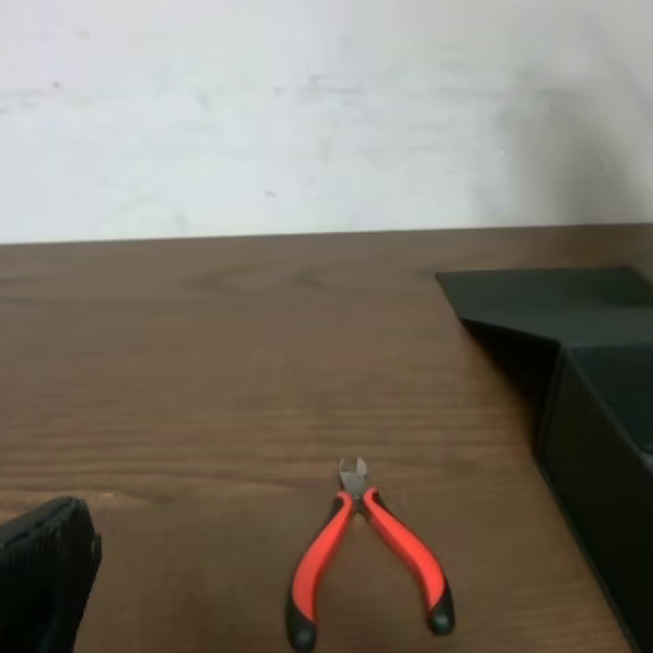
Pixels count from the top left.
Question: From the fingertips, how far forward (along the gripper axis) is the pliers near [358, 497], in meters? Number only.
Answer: 0.173

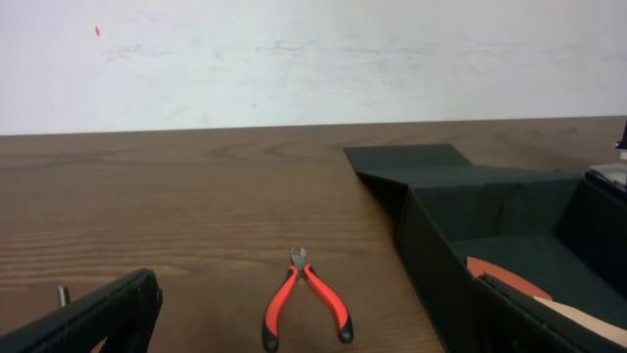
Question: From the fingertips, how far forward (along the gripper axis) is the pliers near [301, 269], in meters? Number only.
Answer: 0.172

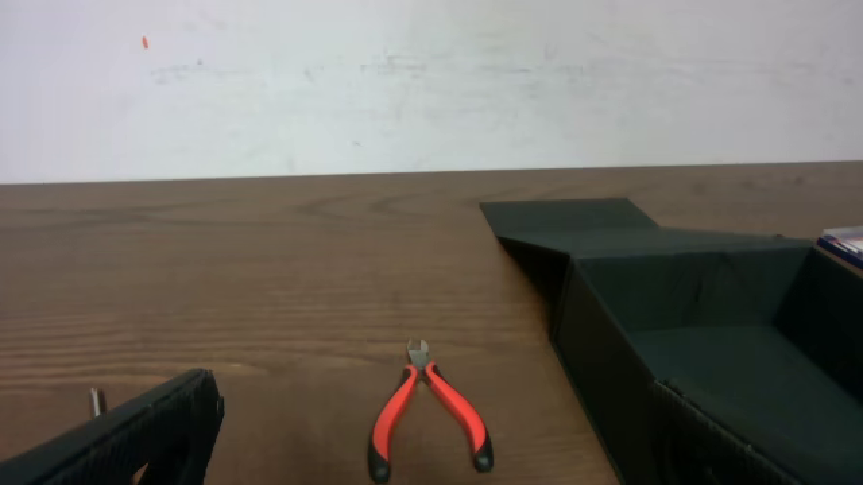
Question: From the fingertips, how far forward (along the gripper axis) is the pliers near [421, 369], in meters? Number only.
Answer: 0.172

